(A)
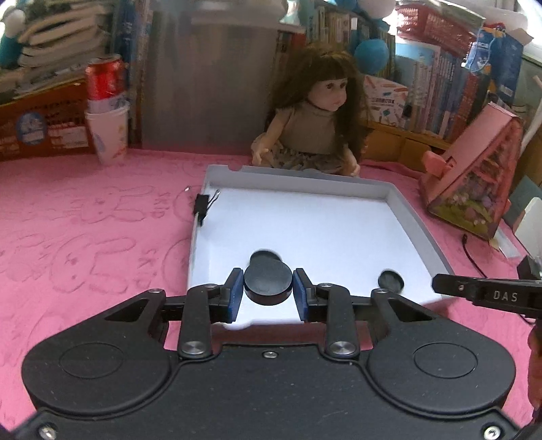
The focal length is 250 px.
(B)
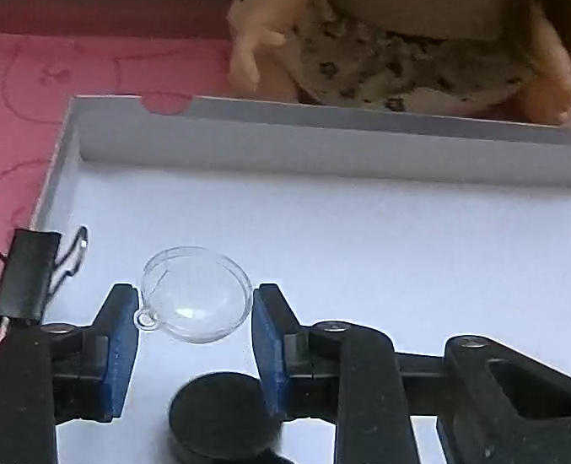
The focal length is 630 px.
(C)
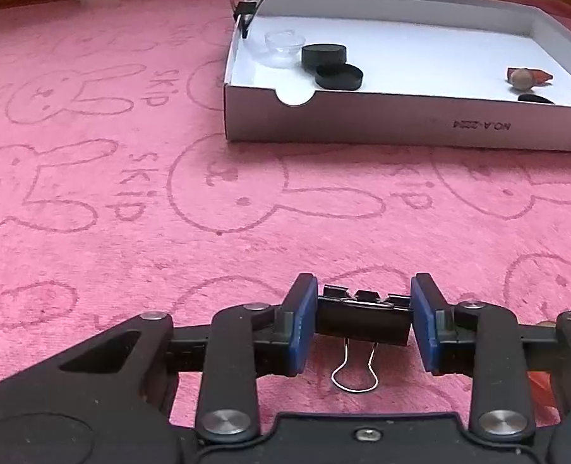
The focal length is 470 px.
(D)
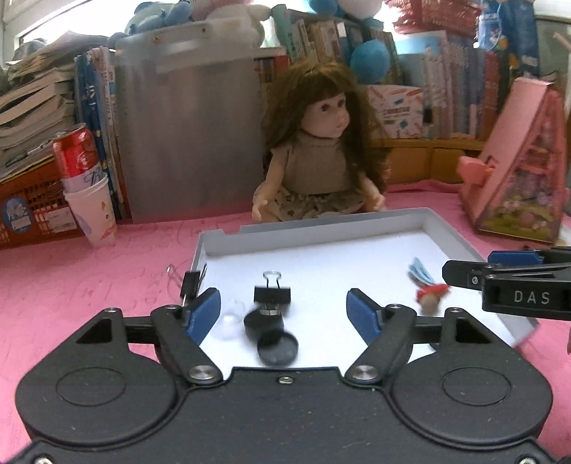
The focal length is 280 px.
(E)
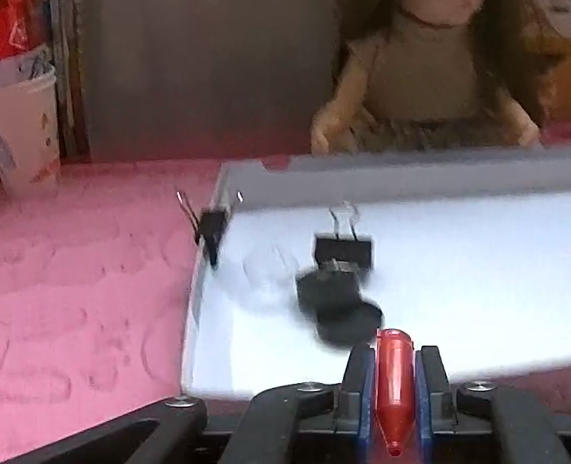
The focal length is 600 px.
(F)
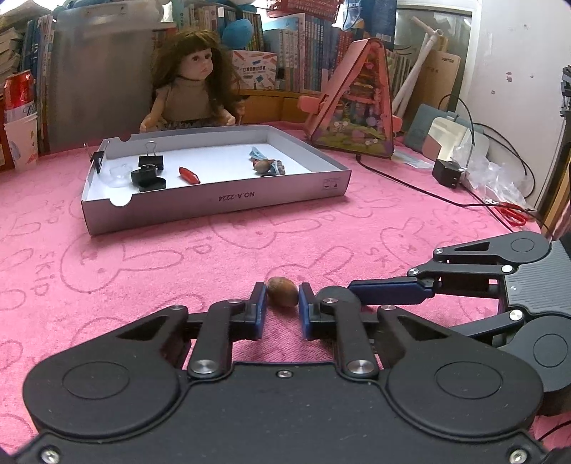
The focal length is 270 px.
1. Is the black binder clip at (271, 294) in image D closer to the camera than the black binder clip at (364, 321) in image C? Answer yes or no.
no
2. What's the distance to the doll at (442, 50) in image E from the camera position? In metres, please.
0.443 m
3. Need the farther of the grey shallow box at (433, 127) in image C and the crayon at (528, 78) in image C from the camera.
the crayon
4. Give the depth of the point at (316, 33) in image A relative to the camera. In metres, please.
0.399 m
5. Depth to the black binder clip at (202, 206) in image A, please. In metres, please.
0.268 m
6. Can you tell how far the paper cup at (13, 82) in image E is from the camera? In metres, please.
0.431 m
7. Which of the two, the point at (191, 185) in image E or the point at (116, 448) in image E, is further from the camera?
the point at (191, 185) in image E
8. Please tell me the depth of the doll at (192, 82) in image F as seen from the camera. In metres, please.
0.425 m
